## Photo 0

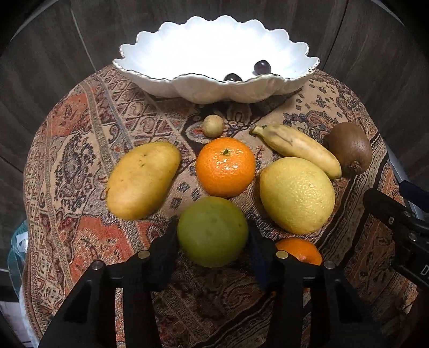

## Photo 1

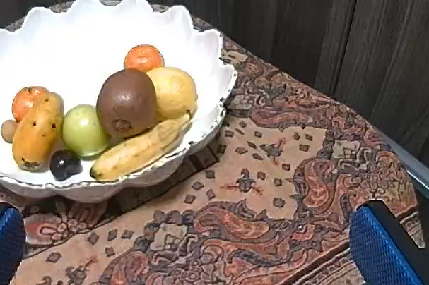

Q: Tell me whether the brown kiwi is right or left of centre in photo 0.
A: Right
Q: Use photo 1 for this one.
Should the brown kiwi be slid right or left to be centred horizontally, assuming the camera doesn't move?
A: Right
